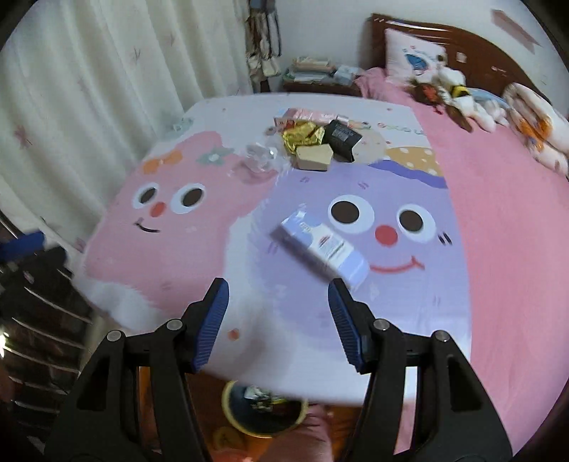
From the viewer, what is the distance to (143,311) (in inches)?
9.62

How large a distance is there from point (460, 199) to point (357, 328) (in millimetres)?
599

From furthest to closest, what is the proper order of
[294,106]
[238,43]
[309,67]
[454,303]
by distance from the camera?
[309,67] > [238,43] > [294,106] > [454,303]

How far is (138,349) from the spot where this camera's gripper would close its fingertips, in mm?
89

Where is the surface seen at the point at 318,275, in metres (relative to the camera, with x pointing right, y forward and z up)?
(0.046, 0.252, -0.063)

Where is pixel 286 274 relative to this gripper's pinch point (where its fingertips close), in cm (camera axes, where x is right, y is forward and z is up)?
(0.7, 12.9, -2.5)

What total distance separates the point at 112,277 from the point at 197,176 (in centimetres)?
24.2

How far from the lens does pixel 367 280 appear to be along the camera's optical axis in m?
0.240

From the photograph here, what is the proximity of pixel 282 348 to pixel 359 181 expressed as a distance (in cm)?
26.7

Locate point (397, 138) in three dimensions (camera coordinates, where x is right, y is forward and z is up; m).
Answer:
(0.252, 0.395, 0.182)

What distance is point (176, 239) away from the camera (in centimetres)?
30.7

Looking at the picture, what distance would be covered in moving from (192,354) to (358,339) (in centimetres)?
6.2

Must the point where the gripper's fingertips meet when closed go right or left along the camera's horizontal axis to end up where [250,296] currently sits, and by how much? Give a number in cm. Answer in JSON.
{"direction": "left", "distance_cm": 3.6}

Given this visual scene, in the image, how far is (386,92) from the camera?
0.831m

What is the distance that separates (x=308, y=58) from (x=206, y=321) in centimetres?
151.7

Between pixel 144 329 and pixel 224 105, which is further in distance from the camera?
pixel 224 105

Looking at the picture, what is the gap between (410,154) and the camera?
1.182ft

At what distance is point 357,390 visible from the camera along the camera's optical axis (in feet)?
0.552

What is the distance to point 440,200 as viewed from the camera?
29.0cm

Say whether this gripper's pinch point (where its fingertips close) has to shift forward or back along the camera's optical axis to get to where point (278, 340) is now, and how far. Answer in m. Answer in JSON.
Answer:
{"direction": "forward", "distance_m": 0.084}

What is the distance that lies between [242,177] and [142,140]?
38.4cm

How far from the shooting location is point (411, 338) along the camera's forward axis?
0.068m

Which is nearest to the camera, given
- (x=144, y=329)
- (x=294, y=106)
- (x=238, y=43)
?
(x=144, y=329)

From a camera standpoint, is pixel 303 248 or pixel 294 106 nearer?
pixel 303 248

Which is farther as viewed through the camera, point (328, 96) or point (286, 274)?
point (328, 96)

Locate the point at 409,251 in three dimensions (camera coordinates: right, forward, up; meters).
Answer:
(0.171, 0.251, -0.038)

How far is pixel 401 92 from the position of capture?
0.833m
